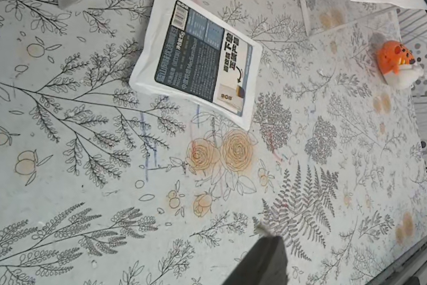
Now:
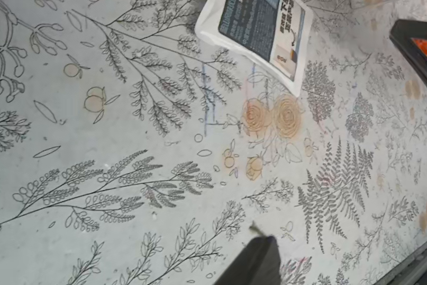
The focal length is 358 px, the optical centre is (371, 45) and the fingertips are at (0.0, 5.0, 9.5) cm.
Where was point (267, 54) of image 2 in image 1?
[210, 95]
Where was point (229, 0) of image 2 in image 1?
[166, 49]
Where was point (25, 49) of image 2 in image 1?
out of view
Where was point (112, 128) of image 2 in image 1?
[45, 187]
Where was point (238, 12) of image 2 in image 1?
[176, 59]
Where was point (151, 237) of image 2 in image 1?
[91, 284]
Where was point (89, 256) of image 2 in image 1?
out of view
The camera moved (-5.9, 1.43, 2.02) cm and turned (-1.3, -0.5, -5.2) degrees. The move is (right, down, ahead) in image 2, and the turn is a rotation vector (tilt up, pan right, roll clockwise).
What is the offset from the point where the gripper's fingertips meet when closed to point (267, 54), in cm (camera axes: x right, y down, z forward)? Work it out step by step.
Same point in image 1: (210, 95)
Lens distortion: small
With the camera's turn undone = (210, 95) rotated by (1.3, 0.5, 5.2) degrees = (211, 72)
Disparity in x = 211 - 267 = -56 px
Pixels from centre = 211 - 371 = -160 px
Depth = (focal length × move right - pixels from centre × move ahead) / disparity = (358 × (-5.9) - (-160) × 2.02) / (-56) = (-2112.2 - (-323.2)) / (-56) = -1789 / (-56) = 31.9 cm
Right of the camera = (x - centre x) × depth / focal length = (267 - 371) × 31.9 / 358 = -9.3 cm
Down from the camera = (y - centre y) × depth / focal length = (54 - 45) × 31.9 / 358 = 0.8 cm
Offset = (right, down, depth) - fingertips = (-9.3, 0.8, 31.9) - (0.0, 5.0, 9.5) = (-9.3, -4.2, 22.4) cm
Would closing now pinch that exact spot? no
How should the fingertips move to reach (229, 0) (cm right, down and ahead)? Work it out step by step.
Same point in image 1: (166, 49)
Lens distortion: small
With the camera's turn undone = (166, 49) rotated by (1.3, 0.5, 5.2) degrees = (171, 23)
Disparity in x = 171 - 229 = -58 px
Pixels from centre = 171 - 371 = -200 px
Depth = (focal length × move right - pixels from centre × move ahead) / disparity = (358 × (-5.9) - (-200) × 2.02) / (-58) = (-2112.2 - (-404)) / (-58) = -1708.2 / (-58) = 29.5 cm
Right of the camera ≈ -11.7 cm
Down from the camera ≈ -3.5 cm
Offset = (right, down, depth) - fingertips = (-11.7, -3.5, 29.5) - (0.0, 5.0, 9.5) = (-11.7, -8.5, 20.0) cm
Would closing now pinch that exact spot? no
